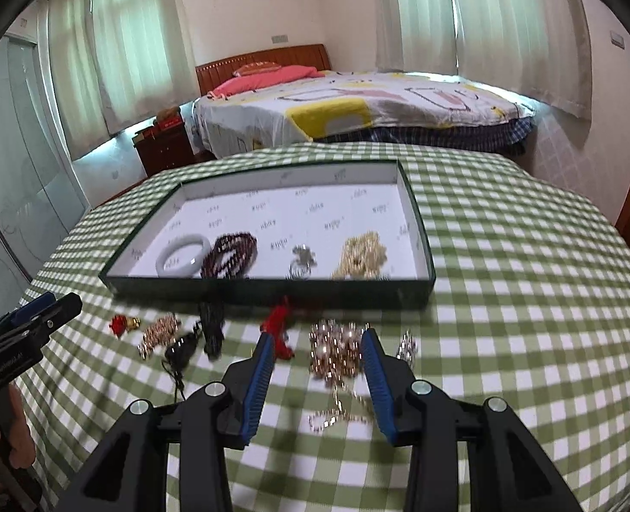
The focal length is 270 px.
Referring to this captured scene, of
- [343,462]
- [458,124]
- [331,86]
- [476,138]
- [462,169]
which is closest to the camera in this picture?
[343,462]

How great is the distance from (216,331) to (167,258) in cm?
14.6

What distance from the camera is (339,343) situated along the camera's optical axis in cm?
16.0

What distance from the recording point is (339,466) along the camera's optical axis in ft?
0.363

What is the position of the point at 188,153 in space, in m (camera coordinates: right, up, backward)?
(-1.065, 0.886, -1.935)

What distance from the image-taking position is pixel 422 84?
3.268ft

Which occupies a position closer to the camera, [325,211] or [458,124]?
[325,211]

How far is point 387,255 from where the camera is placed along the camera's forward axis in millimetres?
231

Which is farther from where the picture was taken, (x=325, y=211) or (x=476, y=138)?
(x=476, y=138)

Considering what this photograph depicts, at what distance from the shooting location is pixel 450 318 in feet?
0.571

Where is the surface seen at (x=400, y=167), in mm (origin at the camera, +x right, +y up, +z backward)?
(103, 109, -297)

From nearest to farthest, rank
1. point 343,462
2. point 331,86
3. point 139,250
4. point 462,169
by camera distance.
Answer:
point 343,462 < point 139,250 < point 462,169 < point 331,86

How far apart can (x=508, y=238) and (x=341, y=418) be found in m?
0.248

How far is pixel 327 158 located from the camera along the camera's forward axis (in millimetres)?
404

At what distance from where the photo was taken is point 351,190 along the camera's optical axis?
328mm

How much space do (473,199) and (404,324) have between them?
218 millimetres

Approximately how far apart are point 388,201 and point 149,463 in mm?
312

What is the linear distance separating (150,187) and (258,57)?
2356 mm

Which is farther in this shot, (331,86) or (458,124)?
(331,86)

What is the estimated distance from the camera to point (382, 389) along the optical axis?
75 millimetres

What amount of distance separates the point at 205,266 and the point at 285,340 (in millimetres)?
117

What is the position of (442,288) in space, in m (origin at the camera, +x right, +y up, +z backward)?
(0.103, -0.025, -0.195)

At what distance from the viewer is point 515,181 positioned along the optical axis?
32.3 centimetres
